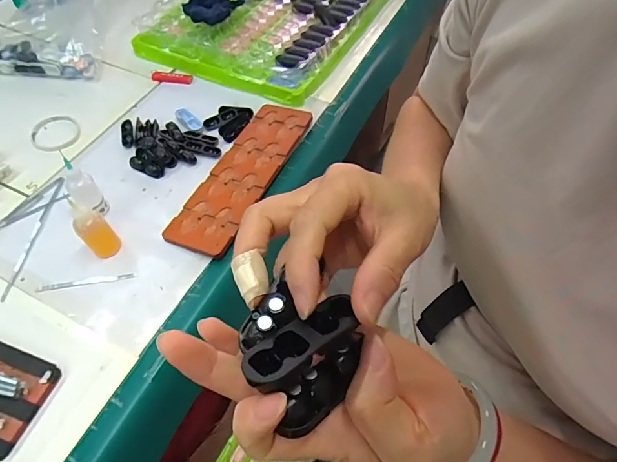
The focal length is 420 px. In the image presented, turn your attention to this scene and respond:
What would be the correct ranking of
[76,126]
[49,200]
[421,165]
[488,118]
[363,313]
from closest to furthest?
[363,313], [488,118], [421,165], [49,200], [76,126]

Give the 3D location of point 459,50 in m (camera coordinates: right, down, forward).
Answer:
(0.106, -0.126, 0.294)

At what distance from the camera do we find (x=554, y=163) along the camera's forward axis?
223mm

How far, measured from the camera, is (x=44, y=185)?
66.5 centimetres

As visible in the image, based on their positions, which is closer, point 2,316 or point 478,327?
point 478,327

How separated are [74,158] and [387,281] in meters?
0.68

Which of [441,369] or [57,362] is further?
[57,362]

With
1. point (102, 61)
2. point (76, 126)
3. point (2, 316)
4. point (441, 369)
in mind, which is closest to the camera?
point (441, 369)

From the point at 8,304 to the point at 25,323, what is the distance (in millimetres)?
47

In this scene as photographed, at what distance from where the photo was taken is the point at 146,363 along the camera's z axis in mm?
501

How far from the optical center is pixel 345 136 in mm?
811

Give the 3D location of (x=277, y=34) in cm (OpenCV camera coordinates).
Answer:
(-6.5, -40.9, 87.4)

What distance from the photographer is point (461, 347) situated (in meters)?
0.36

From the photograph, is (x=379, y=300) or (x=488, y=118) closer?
(x=379, y=300)

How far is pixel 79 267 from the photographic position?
58.3cm

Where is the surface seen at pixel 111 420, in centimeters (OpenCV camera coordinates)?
(-22.1, 21.3, 47.1)

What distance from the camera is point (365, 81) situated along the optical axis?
85.8cm

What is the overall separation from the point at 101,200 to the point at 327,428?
571mm

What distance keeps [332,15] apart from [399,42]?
6.43 inches

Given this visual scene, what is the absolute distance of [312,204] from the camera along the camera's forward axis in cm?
19.9

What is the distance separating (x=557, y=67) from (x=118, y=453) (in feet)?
1.78

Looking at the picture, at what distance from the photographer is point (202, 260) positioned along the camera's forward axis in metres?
0.59

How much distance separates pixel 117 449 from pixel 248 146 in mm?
468
